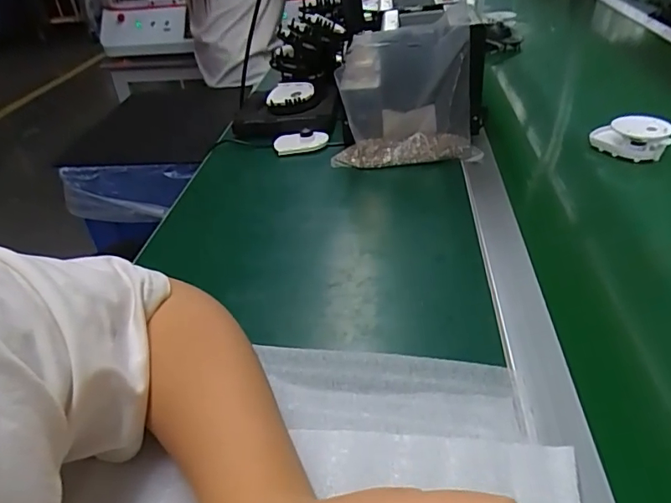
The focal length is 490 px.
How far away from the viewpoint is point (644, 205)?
1.39 m

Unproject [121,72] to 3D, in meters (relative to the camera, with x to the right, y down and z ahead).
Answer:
(-0.917, -0.766, 2.067)

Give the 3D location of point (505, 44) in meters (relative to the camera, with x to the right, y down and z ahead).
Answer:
(0.349, -0.425, 1.013)

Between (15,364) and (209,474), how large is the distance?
0.10m

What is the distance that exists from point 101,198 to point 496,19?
98.7 cm

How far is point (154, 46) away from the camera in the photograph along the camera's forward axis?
1947mm

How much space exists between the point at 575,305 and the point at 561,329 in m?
0.12

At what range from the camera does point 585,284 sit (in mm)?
1733

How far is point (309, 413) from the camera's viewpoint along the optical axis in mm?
336

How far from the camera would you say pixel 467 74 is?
0.59 m

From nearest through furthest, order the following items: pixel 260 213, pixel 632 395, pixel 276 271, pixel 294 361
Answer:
pixel 294 361
pixel 276 271
pixel 260 213
pixel 632 395

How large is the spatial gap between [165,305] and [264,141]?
0.44m

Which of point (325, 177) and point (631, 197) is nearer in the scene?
point (325, 177)

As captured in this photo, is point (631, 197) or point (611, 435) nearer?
point (631, 197)

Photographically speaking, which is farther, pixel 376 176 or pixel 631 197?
pixel 631 197

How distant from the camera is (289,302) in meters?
0.44

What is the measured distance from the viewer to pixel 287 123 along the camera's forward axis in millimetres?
731

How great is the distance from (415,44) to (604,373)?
1.55 meters

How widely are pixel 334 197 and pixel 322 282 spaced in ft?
0.52

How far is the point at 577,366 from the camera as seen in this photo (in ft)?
5.86

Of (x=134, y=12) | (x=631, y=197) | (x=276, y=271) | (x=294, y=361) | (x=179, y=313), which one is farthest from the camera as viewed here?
(x=134, y=12)

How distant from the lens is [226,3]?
4.766 feet

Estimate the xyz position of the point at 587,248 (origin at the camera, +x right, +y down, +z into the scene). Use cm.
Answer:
(84.1, -1.2, 166.8)
